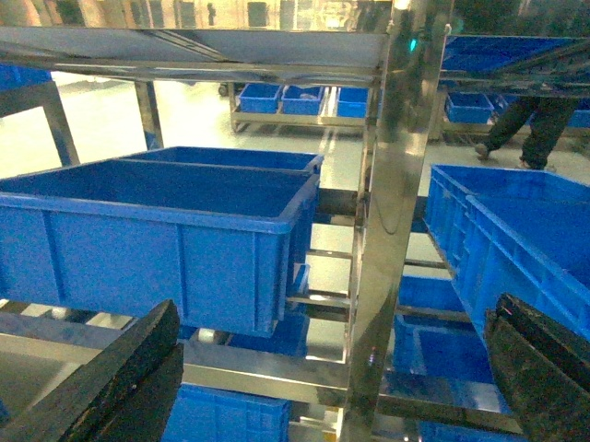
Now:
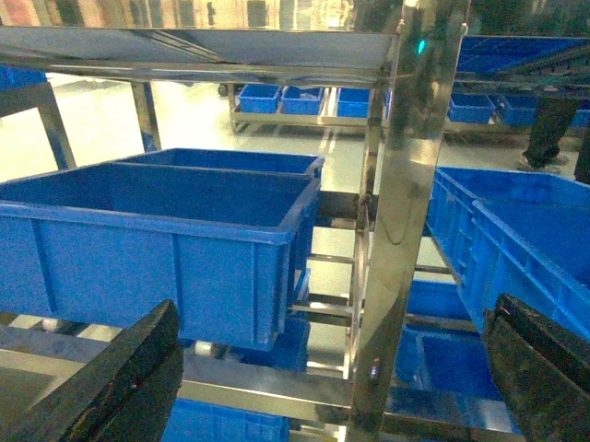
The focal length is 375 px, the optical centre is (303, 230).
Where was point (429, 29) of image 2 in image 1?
[419, 29]
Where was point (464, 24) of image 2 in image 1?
[447, 25]
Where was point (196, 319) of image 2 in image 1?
[200, 306]
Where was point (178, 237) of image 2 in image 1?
[182, 227]
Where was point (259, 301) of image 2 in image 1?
[260, 289]
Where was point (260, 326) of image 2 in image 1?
[261, 313]
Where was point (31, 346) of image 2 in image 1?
[41, 333]
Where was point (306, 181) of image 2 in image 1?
[305, 177]
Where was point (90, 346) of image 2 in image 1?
[99, 333]
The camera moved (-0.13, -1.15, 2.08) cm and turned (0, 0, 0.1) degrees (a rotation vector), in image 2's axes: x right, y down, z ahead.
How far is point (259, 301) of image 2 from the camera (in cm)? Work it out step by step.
In image 1: (260, 289)
Lens distortion: small
With the camera's turn undone = (260, 289) rotated by (0, 0, -0.1) degrees = (260, 289)
Parallax in y = 289 - 301 = -12 px
Pixels from centre = 289 - 230 = 59 px
Depth = (focal length * move down - pixels from centre * move ahead) / parallax = (375 * (-1.15) - 59 * 2.08) / (-12) = (-431.25 - 122.72) / (-12) = -553.97 / (-12) = 46.2 cm
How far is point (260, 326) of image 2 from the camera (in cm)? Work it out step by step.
In image 1: (261, 313)
Lens distortion: small
With the camera's turn undone = (261, 313) rotated by (0, 0, -0.1) degrees = (261, 313)
Parallax in y = 313 - 326 = -13 px
Pixels from centre = 313 - 230 = 83 px
Depth = (focal length * move down - pixels from centre * move ahead) / parallax = (375 * (-1.15) - 83 * 2.08) / (-13) = (-431.25 - 172.64) / (-13) = -603.89 / (-13) = 46.5 cm
